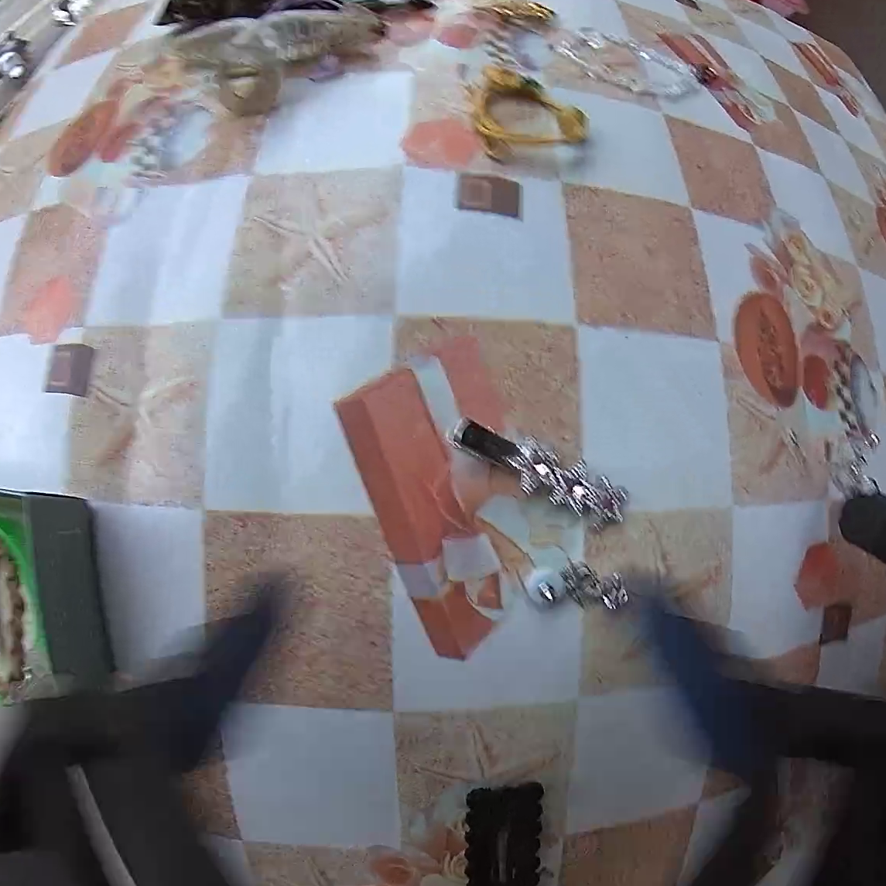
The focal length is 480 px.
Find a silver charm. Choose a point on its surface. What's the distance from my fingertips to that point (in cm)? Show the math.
Where the fingertips would meet: pixel (458, 568), depth ≈ 13.1 cm
Silver charm: pixel (598, 501), depth ≈ 15.5 cm
Ahead = object depth − fingertip depth = 15.5 − 13.1 = 2.4 cm
Right of the fingertips ≈ 4.7 cm
Down from the fingertips ≈ -1.6 cm
Total distance = √(ahead² + right² + down²) = √(2.4² + 4.7² + (-1.6)²) = 5.5 cm
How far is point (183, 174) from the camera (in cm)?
15.5
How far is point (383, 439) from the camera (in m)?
0.152
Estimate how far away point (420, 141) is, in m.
0.169
